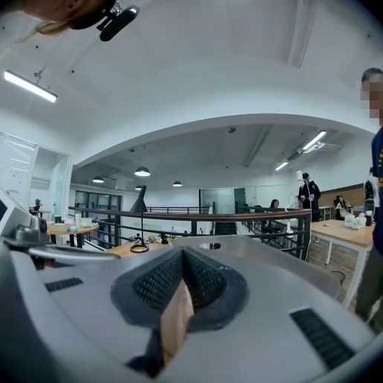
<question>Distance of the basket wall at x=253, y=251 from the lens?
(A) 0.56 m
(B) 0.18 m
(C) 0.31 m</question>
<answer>C</answer>
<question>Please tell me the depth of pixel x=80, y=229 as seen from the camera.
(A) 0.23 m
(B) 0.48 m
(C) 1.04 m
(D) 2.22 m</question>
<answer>C</answer>
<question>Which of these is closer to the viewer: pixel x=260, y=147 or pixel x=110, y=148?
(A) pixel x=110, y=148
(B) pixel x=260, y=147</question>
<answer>A</answer>
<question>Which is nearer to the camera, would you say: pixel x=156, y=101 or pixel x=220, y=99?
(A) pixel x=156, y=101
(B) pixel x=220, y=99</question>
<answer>B</answer>
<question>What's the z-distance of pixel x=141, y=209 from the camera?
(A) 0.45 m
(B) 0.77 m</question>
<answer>B</answer>
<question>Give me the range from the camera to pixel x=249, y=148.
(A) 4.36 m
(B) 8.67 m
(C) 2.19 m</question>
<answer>A</answer>
